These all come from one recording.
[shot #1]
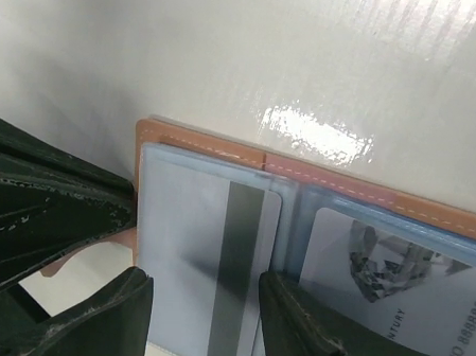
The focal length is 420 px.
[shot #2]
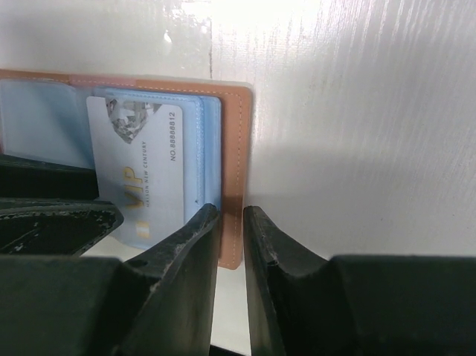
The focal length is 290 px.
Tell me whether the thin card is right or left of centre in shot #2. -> Left
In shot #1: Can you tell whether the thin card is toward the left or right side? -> Right
